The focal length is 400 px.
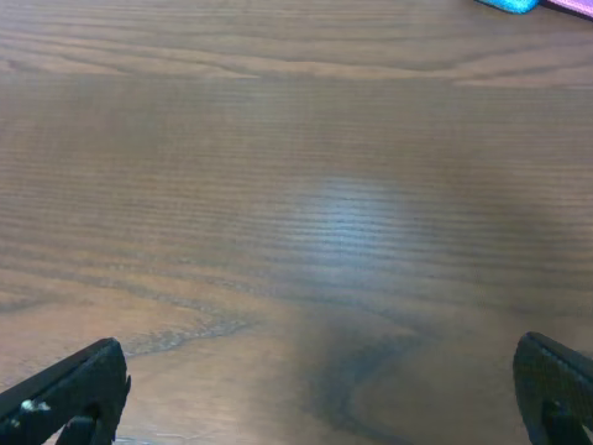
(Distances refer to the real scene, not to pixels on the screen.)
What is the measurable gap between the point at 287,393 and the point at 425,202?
0.127 metres

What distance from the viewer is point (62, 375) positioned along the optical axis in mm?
75

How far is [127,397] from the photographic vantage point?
0.607 ft

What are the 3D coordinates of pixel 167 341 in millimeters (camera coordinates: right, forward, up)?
(-63, 197, -58)

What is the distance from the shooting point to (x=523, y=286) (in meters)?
0.196

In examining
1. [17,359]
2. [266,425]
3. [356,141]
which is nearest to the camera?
[266,425]

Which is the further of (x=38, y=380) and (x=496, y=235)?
(x=496, y=235)

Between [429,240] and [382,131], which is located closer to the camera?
[429,240]

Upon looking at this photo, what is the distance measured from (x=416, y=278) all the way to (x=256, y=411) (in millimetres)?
100

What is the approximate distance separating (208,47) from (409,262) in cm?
23.0

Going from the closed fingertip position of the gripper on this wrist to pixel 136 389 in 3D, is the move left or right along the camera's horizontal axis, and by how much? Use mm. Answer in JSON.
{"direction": "left", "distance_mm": 77}

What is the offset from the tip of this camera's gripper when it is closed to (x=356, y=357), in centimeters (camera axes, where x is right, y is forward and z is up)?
(2.5, 9.1, -2.9)

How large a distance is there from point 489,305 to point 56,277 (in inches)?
8.93

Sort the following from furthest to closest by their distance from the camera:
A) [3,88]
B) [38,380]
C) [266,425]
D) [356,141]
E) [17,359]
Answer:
1. [3,88]
2. [356,141]
3. [17,359]
4. [266,425]
5. [38,380]

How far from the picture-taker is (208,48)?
0.315 metres

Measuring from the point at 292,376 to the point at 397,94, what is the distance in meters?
0.195

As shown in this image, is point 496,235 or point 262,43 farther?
point 262,43

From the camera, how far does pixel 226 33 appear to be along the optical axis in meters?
0.322

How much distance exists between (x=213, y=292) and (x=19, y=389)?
14.0 cm

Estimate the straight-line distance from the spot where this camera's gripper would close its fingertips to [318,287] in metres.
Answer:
0.111

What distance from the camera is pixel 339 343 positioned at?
0.190 m

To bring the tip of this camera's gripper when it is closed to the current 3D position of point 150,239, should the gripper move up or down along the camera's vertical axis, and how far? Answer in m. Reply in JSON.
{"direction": "up", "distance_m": 0.025}

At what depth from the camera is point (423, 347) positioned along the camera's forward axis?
0.185 metres

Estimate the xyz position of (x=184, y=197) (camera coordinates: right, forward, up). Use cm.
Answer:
(-6.6, 24.2, 1.5)

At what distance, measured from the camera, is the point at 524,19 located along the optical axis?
305mm

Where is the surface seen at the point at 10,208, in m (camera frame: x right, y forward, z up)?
(-0.173, 0.248, 0.009)

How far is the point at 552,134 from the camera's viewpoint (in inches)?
9.61
